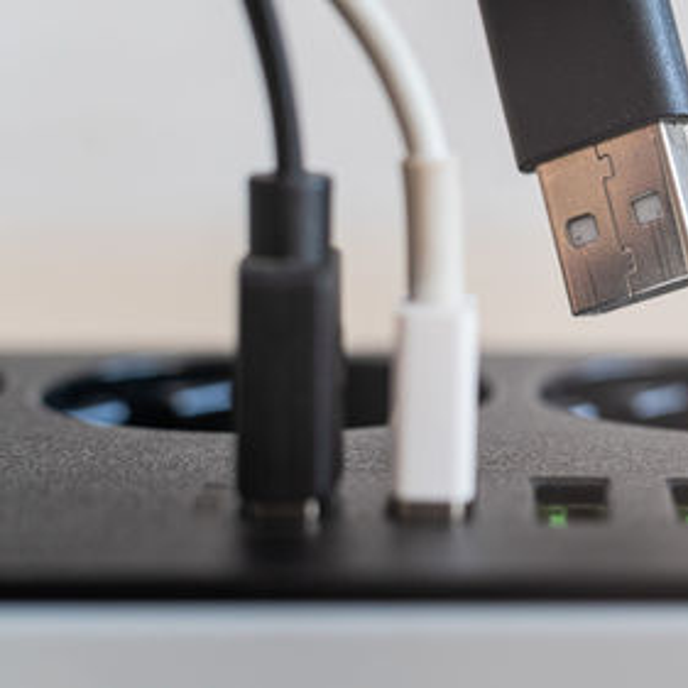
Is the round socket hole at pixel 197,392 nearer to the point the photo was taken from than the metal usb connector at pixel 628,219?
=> No
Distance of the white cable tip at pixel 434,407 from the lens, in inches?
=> 7.1in
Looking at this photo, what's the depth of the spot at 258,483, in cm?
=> 18.1cm
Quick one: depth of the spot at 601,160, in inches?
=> 7.7in
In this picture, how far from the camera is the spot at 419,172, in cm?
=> 18.1cm
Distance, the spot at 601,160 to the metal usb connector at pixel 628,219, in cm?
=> 0.5cm
